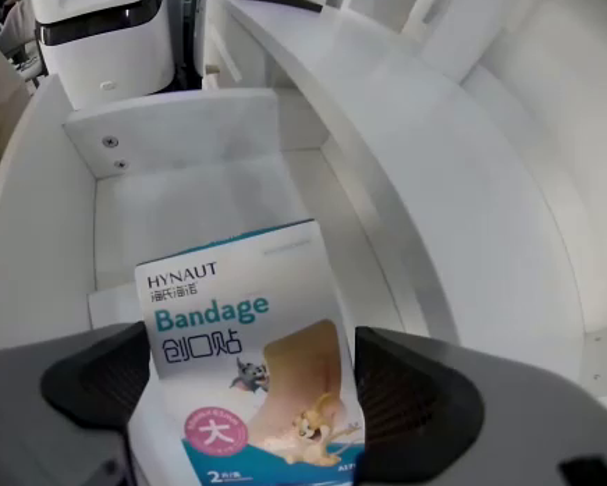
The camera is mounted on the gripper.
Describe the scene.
A flat printed packet with cartoon characters on it sits between two dark gripper pads in the foreground. Behind it is a white, open compartment with a curved white panel along its right side. A white object with a black band stands at the top left.
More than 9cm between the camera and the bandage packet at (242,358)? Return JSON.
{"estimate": false}
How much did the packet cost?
I can't tell its price from the photo.
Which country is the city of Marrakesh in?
Morocco
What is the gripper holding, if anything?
A HYNAUT bandage packet is between its two dark pads.
